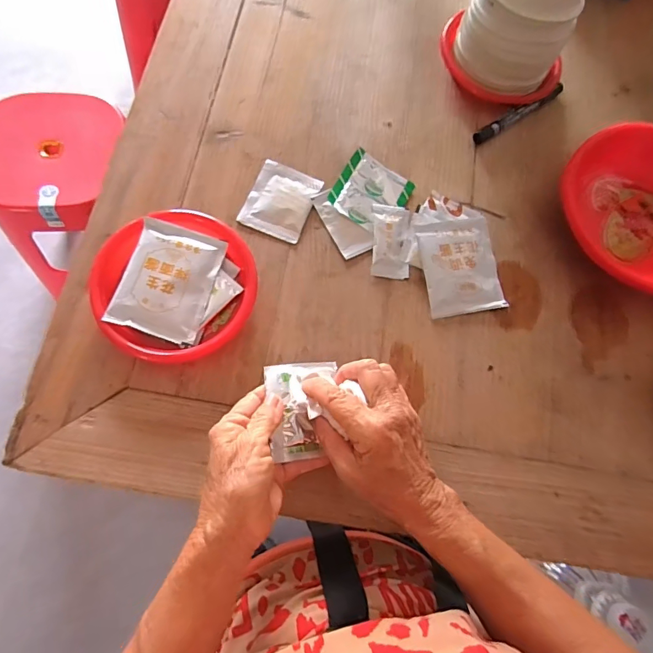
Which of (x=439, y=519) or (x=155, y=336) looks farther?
(x=155, y=336)

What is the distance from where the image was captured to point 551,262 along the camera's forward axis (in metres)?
0.451

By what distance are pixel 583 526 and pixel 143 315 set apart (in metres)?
0.430

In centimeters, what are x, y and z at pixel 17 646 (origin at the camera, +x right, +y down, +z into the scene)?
(-73.0, 75.4, 102.6)

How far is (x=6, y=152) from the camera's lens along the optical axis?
2.769 ft

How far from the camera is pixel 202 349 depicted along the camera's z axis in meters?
0.394

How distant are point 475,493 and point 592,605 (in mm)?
539

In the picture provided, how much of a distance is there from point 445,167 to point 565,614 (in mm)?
416

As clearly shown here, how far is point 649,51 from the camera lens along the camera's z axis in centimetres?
55.0

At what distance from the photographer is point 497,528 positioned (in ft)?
1.241

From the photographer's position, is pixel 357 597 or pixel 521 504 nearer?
pixel 357 597

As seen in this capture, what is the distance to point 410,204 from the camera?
0.459m

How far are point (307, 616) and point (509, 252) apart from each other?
1.246ft

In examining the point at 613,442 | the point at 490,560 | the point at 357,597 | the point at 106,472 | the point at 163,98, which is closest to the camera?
the point at 490,560

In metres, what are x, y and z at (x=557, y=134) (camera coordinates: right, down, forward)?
(0.256, -0.212, 0.482)

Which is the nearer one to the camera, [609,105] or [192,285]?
[192,285]

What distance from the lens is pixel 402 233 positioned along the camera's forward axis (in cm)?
44.9

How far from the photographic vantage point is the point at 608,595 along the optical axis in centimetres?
71.4

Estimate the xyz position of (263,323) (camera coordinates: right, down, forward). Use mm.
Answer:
(-60, -3, 412)

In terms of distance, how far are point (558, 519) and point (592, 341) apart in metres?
0.174

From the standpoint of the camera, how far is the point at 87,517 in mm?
1112

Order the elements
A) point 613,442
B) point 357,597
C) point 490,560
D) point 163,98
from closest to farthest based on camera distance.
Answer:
1. point 490,560
2. point 357,597
3. point 613,442
4. point 163,98

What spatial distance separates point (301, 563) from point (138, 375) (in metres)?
0.217
